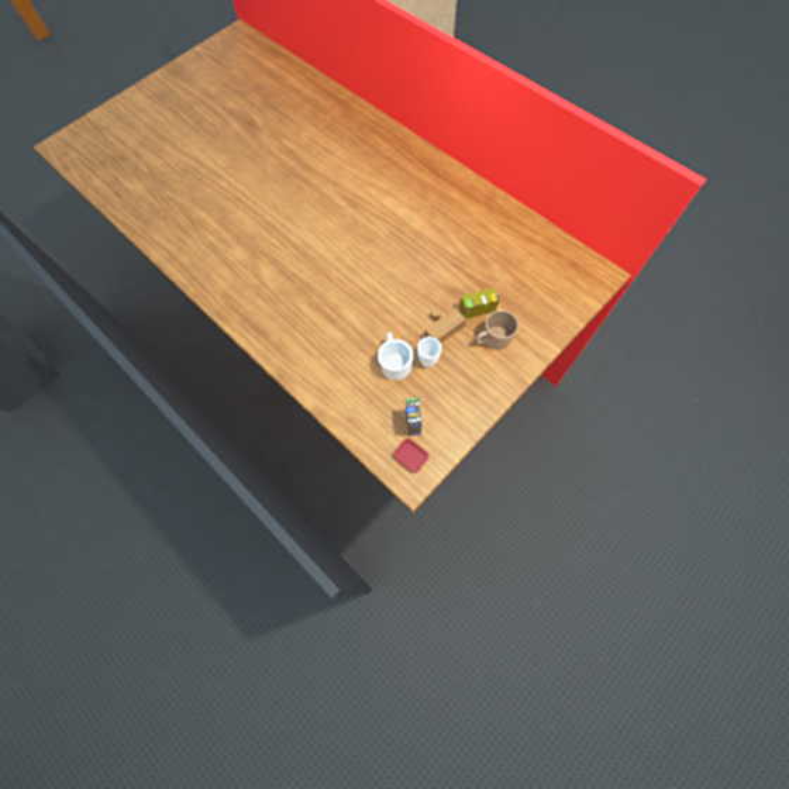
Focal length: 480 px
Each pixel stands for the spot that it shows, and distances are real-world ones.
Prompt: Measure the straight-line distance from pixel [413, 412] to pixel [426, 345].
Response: 0.198 m.

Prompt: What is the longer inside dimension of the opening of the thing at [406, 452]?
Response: 0.061 m.

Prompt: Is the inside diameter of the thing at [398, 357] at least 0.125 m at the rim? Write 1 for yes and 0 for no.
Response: 0

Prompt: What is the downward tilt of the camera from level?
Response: 68 degrees.

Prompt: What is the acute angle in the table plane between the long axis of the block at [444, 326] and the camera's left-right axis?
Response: 37 degrees.

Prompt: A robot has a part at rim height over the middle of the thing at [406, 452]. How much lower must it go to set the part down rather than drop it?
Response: 0.009 m.

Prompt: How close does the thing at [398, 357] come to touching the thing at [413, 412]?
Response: 0.084 m.

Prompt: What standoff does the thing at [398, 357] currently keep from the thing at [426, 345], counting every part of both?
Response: 0.015 m.

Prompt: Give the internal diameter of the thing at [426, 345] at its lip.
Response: 0.051 m.

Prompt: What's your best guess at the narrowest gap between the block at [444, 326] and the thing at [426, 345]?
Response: 0.014 m.

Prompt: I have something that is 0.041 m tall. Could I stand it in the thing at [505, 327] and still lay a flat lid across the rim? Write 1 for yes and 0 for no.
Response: 1

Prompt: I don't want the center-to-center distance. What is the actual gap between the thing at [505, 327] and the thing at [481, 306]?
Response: 0.037 m.

